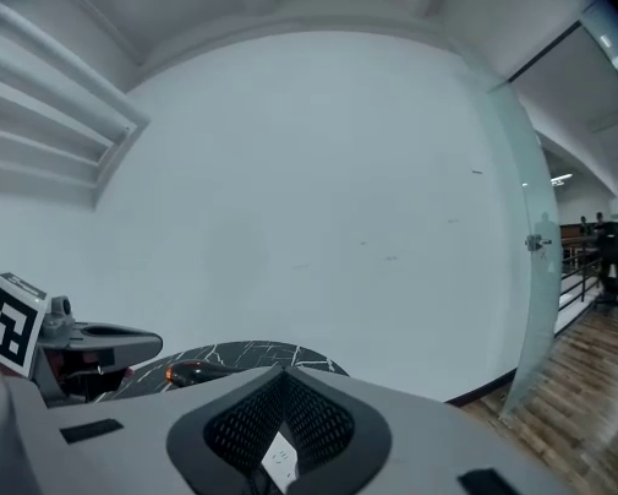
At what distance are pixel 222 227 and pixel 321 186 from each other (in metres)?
0.44

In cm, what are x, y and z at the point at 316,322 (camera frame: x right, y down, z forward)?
(3.4, 30.9, 72.1)

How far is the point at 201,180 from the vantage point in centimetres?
73.4

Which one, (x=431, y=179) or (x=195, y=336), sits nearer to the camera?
(x=195, y=336)

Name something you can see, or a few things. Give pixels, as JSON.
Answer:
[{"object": "strip", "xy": [280, 458]}]

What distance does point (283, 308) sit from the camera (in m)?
0.72

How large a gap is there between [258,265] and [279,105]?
2.451 feet

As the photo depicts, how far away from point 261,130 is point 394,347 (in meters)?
1.14

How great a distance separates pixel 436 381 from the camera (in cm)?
73.1

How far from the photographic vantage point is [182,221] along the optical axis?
0.72 m

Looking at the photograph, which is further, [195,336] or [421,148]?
[421,148]

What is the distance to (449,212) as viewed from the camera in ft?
2.54

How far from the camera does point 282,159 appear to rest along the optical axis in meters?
0.76

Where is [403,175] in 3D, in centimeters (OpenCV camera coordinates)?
(41.9, -32.4, 77.7)

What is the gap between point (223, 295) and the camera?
71.0 cm

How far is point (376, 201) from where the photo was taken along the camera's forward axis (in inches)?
30.08

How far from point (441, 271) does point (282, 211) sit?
0.75 meters
